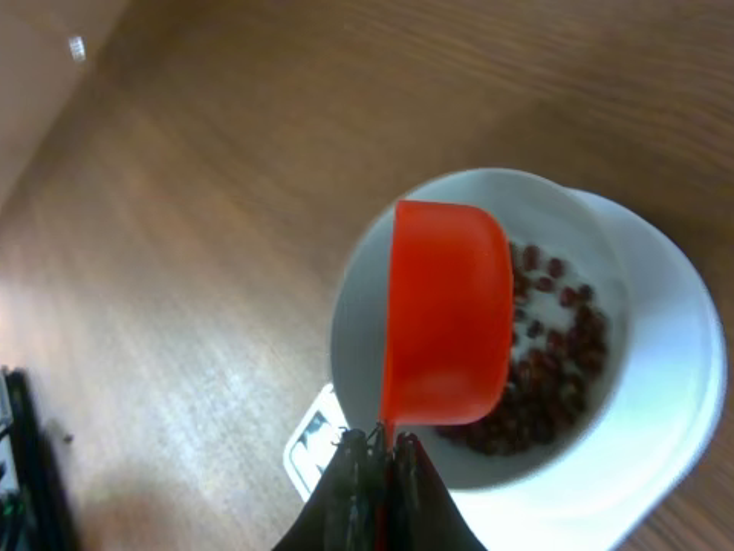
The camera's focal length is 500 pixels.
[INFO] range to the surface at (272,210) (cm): 40
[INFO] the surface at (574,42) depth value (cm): 29
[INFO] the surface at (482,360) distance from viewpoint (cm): 10
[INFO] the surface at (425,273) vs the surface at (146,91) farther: surface at (146,91)
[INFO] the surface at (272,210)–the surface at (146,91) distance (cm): 35
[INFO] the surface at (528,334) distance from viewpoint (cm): 20
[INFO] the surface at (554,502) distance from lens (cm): 19
